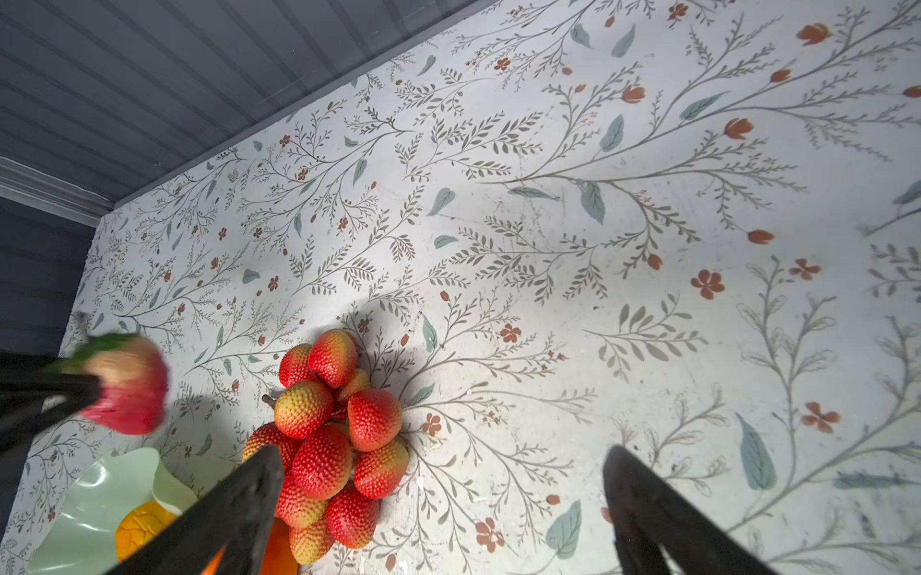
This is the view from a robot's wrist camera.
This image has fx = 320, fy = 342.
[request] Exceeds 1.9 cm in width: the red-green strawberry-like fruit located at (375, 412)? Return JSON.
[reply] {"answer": true}
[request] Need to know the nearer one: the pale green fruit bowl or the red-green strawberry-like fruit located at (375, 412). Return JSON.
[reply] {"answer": "red-green strawberry-like fruit"}
